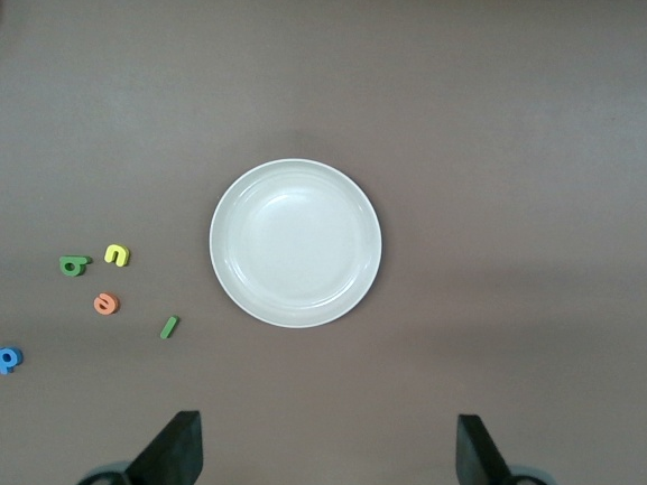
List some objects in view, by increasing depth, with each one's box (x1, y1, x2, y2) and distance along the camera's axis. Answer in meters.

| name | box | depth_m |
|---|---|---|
| yellow toy letter | [104, 244, 130, 267] | 0.522 |
| white plate | [210, 159, 381, 328] | 0.524 |
| orange toy letter | [94, 292, 120, 316] | 0.529 |
| blue toy letter | [0, 347, 22, 374] | 0.546 |

